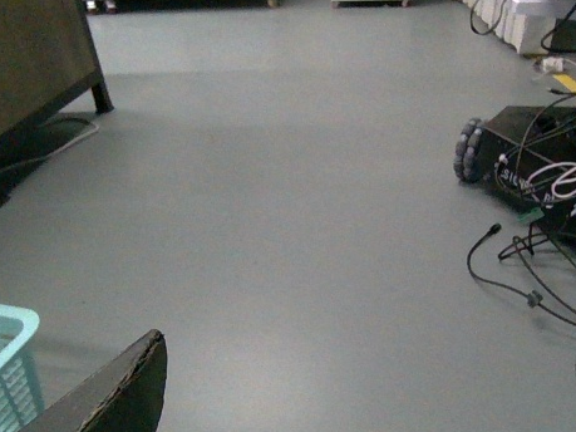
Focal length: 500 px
- Distance of the spot at pixel 496,153 from the lens?
- The range from the camera to the spot at pixel 496,153 is 105.7 cm.
- Find the depth of the spot at pixel 245,408.
- The spot at pixel 245,408 is at a depth of 68.4 cm.
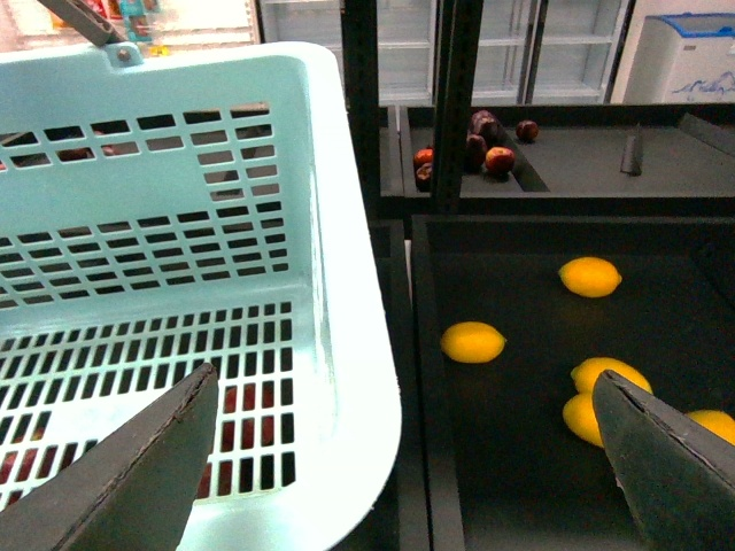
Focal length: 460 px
- Distance of the spot at pixel 111,237 from the lens?
- The range from the camera to the spot at pixel 111,237 is 33.1 cm.
- Find the depth of the spot at pixel 26,338.
- The spot at pixel 26,338 is at a depth of 37.5 cm.
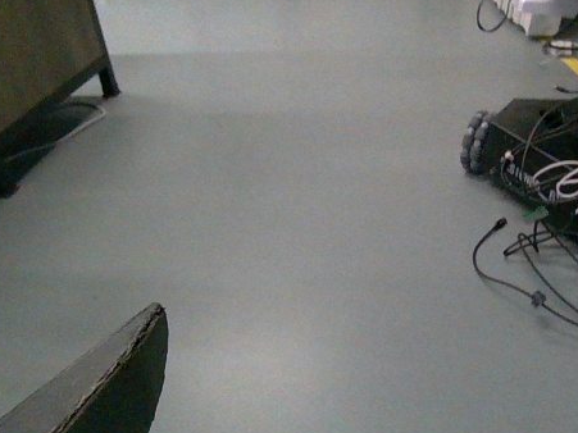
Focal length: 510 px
- Distance of the spot at pixel 130,410 from the lens?
- The range from the camera to the spot at pixel 130,410 is 8.7 cm.
- Find the depth of the spot at pixel 526,283.
- The spot at pixel 526,283 is at a depth of 85.5 cm.
